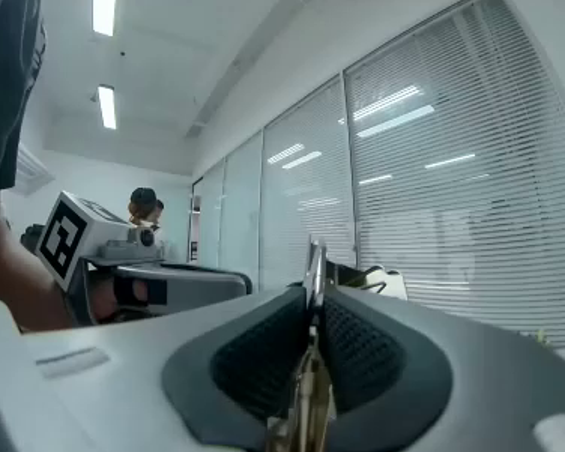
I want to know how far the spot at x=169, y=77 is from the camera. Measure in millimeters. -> Estimated at 2604 millimeters.
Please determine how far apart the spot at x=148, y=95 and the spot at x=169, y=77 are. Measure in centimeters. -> Around 65.1 centimeters, point to point.
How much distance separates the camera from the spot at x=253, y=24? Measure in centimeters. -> Roughly 178.9 centimeters from the viewpoint.
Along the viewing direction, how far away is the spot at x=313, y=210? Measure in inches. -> Looks like 59.9 inches.
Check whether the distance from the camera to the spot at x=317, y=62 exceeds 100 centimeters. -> Yes.
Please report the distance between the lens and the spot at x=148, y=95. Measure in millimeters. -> 2975 millimeters.
